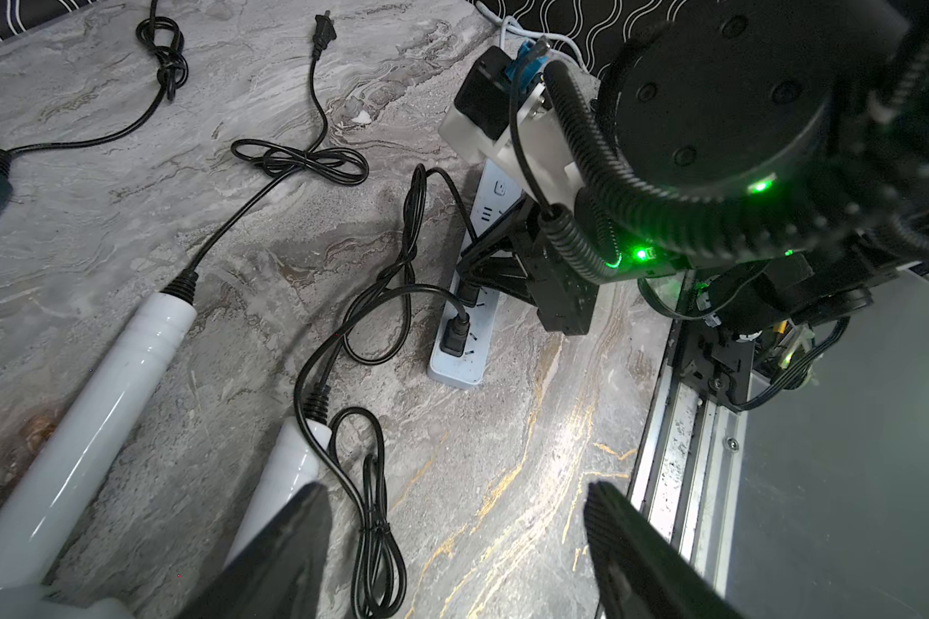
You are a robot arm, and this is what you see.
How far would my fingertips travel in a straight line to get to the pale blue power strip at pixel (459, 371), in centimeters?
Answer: 20.7 cm
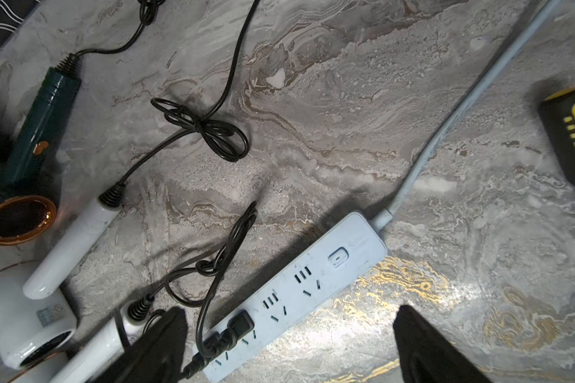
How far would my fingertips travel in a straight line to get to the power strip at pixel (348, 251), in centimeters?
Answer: 12.5 cm
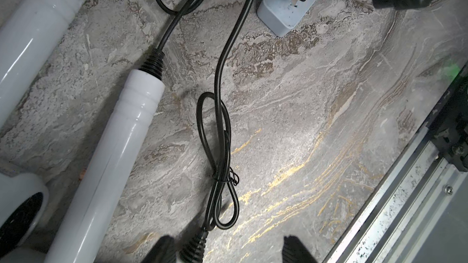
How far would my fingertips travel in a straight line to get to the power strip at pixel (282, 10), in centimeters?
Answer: 21.8 cm
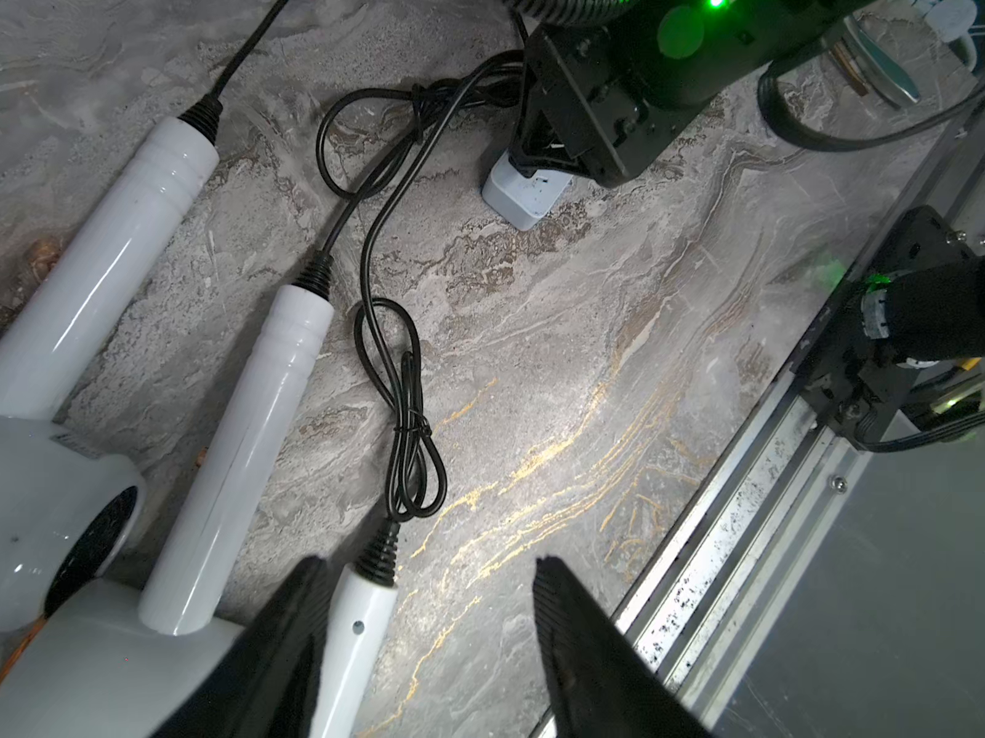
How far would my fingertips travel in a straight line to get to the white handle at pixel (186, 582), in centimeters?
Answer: 16.0 cm
